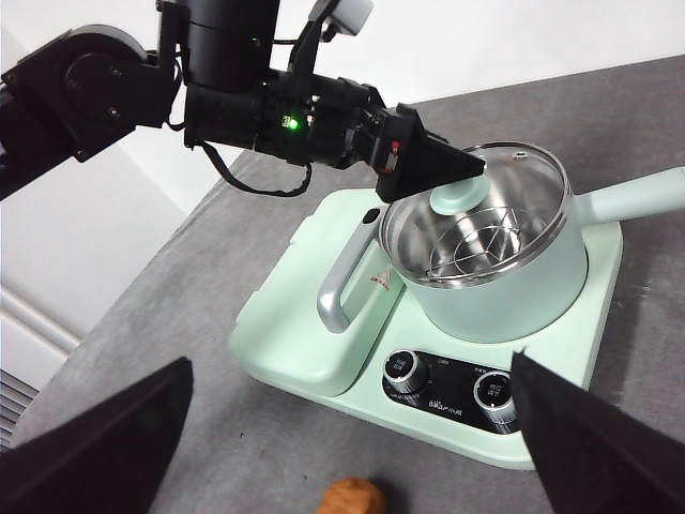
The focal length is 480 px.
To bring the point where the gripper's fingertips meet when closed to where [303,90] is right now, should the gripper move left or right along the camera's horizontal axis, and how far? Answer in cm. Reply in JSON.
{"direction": "left", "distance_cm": 3.2}

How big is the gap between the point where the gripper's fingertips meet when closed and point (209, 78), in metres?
0.244

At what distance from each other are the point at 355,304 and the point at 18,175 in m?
0.281

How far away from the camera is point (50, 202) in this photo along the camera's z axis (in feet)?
4.566

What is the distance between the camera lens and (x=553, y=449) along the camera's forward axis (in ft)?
0.328

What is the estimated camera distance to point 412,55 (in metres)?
0.795

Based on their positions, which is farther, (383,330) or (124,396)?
(383,330)

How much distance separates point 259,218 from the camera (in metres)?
0.862

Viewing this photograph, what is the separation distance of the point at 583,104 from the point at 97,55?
0.581 metres

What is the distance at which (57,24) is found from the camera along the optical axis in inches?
45.62

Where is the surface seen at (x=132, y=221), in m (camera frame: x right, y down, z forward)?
(-0.714, -0.112, 1.580)

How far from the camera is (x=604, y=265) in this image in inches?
15.93

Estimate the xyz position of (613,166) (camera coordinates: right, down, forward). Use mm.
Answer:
(294, -100, 542)

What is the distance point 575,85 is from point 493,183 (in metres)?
0.370

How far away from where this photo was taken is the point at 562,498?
98 mm

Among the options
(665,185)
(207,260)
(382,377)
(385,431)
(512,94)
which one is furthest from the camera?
(207,260)

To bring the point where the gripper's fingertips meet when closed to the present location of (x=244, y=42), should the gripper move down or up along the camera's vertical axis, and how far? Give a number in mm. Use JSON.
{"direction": "up", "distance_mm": 159}

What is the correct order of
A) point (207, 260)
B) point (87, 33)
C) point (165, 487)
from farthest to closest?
point (207, 260) → point (165, 487) → point (87, 33)

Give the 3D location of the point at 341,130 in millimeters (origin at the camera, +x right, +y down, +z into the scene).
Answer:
(-6, -87, 333)

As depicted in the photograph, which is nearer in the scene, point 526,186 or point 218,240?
point 526,186

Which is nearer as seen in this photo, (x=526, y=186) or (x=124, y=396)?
(x=124, y=396)

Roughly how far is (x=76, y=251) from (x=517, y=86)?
1317mm

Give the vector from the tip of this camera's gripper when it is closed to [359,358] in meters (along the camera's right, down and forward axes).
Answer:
(0.006, 0.066, 0.325)

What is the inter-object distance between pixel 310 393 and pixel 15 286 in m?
1.262

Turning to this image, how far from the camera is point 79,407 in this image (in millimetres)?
739

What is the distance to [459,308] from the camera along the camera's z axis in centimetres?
38.1

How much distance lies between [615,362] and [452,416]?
0.482 ft
